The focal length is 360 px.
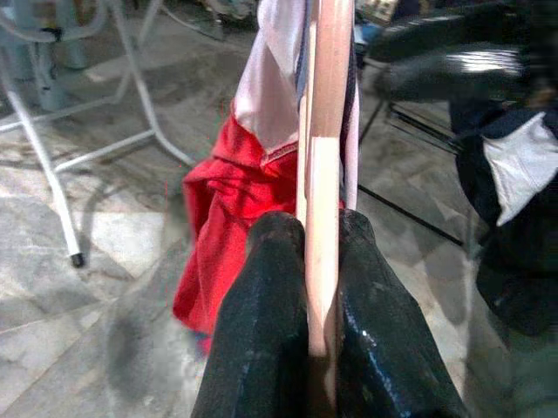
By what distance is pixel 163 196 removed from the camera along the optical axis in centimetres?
110.5

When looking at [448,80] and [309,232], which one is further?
[448,80]

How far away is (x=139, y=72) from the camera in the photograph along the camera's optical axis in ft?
3.372

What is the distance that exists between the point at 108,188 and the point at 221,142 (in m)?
0.917

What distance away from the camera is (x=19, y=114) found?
2.652ft

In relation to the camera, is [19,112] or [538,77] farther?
[19,112]

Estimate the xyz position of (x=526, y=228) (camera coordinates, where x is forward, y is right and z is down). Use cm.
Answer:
(81.9, 56.4, 4.9)

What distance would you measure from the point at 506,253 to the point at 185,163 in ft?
3.143

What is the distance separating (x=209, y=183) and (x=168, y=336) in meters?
0.640

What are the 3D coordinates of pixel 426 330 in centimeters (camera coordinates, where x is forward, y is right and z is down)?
(6.1, 2.5, 2.1)

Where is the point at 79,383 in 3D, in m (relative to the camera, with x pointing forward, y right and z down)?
(0.708, -0.409, 0.355)

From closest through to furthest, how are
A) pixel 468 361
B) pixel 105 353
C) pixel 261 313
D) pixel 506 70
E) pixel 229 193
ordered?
pixel 261 313 → pixel 506 70 → pixel 229 193 → pixel 105 353 → pixel 468 361

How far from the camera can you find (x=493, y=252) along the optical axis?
3.087ft

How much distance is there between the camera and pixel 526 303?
0.837 metres

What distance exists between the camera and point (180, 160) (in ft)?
4.068

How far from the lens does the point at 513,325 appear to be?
2.859ft

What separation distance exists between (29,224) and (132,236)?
0.256 m

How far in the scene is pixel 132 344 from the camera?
2.569 feet

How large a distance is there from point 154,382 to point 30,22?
1086mm

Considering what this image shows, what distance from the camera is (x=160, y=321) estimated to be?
2.732ft

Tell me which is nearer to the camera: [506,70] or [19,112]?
[506,70]

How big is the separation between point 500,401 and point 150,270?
3.165ft

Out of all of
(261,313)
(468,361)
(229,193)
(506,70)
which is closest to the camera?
(261,313)
